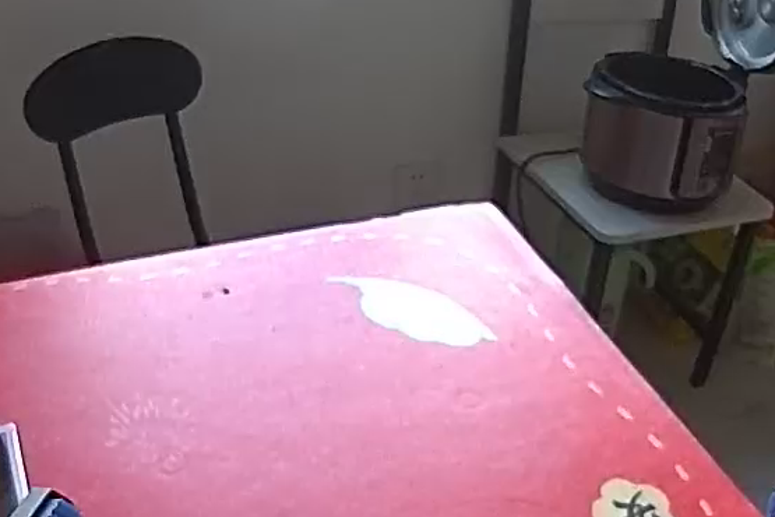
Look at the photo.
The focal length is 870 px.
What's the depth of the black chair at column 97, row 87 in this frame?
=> Its depth is about 41.5 in.
